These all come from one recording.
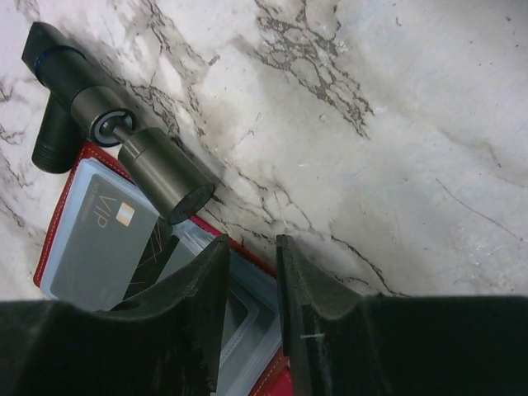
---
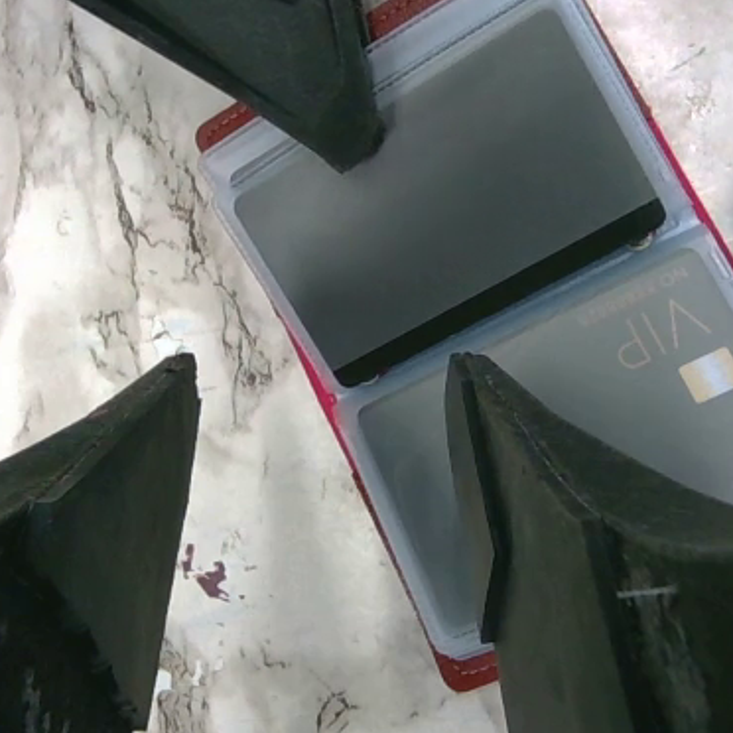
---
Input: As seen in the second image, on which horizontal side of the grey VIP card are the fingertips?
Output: Left.
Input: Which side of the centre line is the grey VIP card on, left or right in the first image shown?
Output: Left.
